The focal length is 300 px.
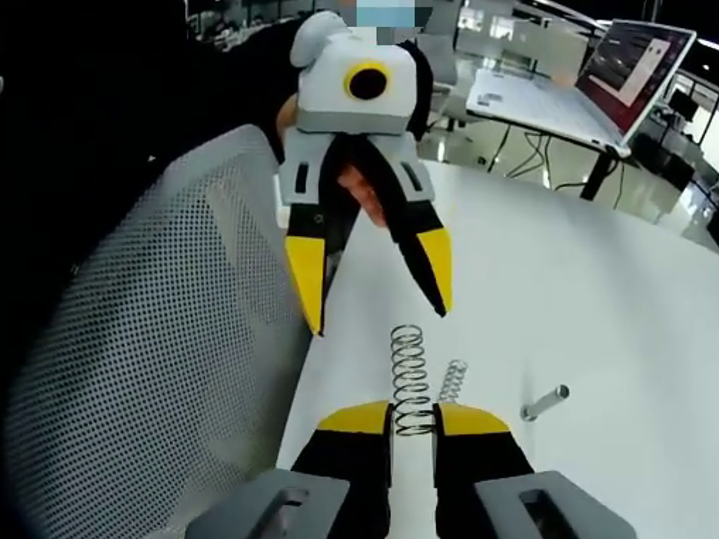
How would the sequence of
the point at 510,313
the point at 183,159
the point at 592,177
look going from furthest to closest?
1. the point at 592,177
2. the point at 510,313
3. the point at 183,159

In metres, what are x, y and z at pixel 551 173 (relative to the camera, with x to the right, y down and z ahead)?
(1.687, -0.889, 2.197)

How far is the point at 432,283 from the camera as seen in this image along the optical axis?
160 millimetres

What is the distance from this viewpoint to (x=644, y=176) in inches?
102.08

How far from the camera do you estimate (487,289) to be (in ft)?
0.996

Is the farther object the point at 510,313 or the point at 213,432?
the point at 510,313

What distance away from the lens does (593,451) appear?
16.9 centimetres

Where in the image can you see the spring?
(411,365)

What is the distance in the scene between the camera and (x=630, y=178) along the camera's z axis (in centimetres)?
242.0

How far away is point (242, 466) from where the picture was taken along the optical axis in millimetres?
192

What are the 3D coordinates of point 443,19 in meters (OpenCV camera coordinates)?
(1.299, -4.538, 3.844)

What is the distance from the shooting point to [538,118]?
0.334m

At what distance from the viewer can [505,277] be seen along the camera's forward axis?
0.315 metres

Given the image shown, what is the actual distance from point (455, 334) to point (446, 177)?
11.62 inches

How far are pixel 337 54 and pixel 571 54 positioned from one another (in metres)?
6.103

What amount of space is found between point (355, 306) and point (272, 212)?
11.8 cm

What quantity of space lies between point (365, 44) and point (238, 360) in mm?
241

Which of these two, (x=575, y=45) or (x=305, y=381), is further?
(x=575, y=45)
